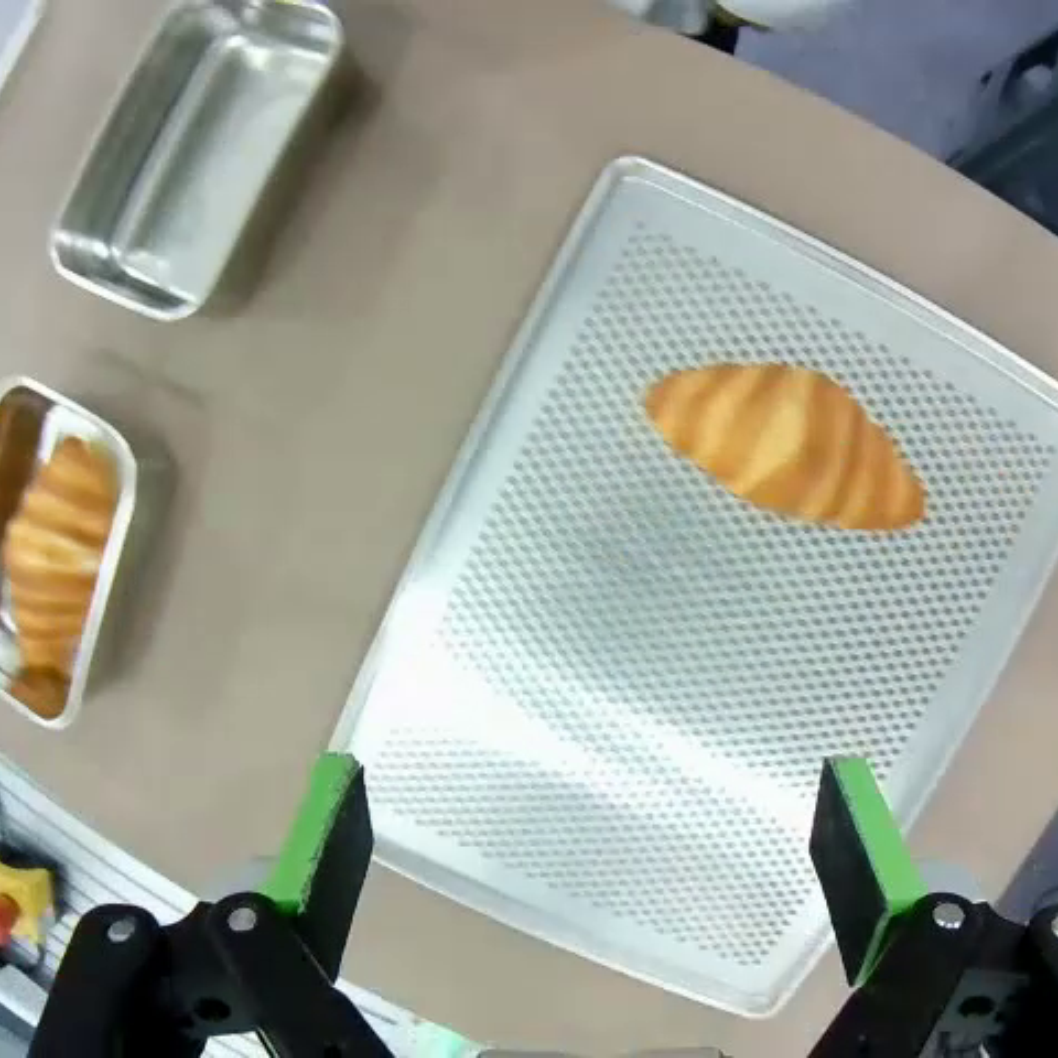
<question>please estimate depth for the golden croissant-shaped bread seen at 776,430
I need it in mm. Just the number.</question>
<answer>347</answer>
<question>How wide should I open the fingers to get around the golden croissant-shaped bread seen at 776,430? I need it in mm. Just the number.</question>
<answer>67</answer>
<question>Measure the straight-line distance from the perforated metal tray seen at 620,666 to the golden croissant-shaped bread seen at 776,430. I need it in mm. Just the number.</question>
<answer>149</answer>
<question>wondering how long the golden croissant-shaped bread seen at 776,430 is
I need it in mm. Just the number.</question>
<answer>132</answer>
